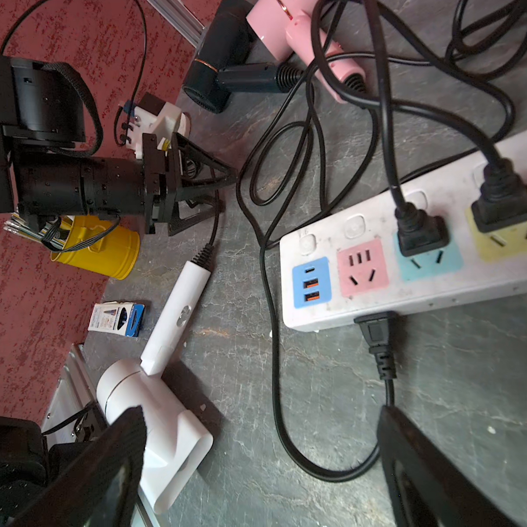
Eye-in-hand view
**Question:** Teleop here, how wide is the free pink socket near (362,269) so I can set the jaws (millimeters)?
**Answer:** 33

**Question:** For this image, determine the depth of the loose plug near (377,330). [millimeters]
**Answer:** 197

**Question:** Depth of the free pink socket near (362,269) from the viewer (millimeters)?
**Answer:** 207

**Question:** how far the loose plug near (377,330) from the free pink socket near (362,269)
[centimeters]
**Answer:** 4.0

